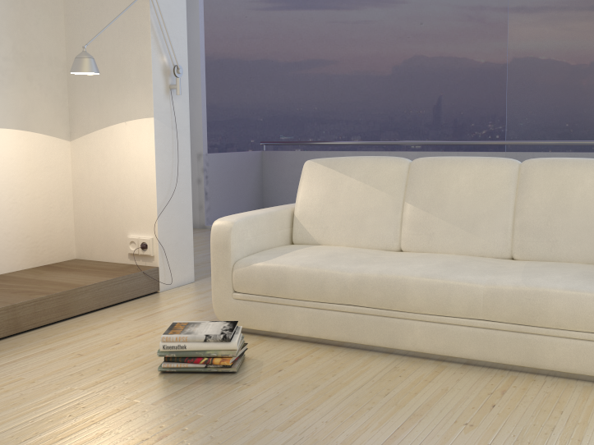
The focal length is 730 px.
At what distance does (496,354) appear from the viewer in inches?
118

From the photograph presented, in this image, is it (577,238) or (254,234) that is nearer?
(577,238)

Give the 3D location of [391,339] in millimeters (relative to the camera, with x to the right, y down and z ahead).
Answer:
(419, 519, 3223)

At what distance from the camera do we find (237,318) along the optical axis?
3.63 metres

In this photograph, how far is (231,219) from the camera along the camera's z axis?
3.65 m

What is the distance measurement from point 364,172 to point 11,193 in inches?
84.9

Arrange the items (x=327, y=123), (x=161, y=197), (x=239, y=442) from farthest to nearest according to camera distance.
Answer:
(x=327, y=123), (x=161, y=197), (x=239, y=442)

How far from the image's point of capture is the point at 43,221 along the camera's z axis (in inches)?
185

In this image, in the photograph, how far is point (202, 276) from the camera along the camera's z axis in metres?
5.10

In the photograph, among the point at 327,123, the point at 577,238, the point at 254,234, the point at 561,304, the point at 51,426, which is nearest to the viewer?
the point at 51,426

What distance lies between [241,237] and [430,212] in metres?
0.96

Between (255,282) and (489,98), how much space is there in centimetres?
896

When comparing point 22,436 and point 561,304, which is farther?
point 561,304

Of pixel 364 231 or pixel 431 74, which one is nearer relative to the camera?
pixel 364 231

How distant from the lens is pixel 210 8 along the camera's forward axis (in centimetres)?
1062

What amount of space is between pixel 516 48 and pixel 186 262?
320 centimetres

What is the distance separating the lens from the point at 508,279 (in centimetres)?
301

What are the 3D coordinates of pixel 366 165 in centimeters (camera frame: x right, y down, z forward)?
(38, -31, 391)

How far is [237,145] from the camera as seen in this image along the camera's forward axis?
1093 centimetres

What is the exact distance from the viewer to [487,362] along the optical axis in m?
3.05

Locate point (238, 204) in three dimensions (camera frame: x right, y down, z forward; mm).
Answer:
(-644, -205, 8097)

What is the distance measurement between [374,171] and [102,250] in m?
1.97

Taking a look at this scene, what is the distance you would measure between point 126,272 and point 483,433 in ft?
8.62
